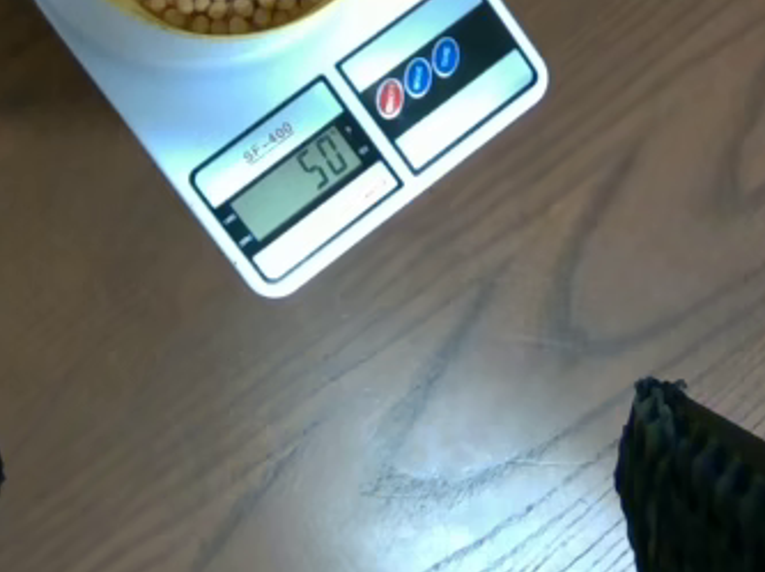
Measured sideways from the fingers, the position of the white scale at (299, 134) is 4 millimeters left.
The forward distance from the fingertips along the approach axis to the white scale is 203 millimeters.
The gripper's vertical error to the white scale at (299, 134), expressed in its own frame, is 42 millimeters down.
